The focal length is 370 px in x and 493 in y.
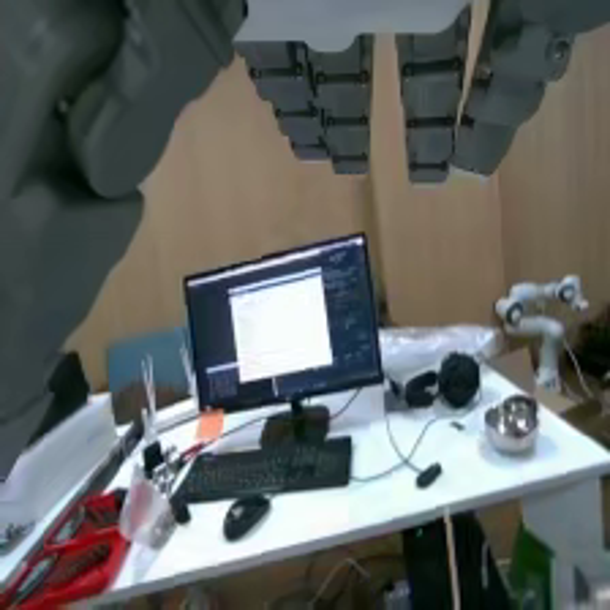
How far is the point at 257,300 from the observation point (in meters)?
1.107

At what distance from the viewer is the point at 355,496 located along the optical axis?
2.668 ft

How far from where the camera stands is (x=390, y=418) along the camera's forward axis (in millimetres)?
1073

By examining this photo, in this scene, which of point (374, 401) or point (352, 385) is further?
point (374, 401)

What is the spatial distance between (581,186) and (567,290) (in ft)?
2.430

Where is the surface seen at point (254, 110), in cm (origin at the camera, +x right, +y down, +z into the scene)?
(-39.0, -104.5, 266.8)

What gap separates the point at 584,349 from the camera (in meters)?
2.732

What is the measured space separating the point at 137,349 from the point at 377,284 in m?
1.731

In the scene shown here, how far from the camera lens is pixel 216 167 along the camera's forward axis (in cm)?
268.7

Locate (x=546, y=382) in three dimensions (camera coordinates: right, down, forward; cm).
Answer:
(163.2, 41.0, 255.1)

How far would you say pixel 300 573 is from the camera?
1710 millimetres

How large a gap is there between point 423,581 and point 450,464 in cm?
29.1

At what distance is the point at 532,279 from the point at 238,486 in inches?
109.23

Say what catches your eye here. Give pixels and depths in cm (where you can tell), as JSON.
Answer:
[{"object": "desk", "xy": [382, 486], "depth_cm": 82.3}, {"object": "thin pale stick", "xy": [450, 562]}, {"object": "monitor", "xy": [284, 328], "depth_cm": 109.6}]

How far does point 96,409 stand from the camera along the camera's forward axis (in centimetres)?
125.4

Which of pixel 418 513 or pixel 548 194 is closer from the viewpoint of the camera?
pixel 418 513

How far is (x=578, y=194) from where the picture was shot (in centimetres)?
281.8

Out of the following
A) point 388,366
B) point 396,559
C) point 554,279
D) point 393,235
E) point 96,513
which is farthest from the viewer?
point 554,279
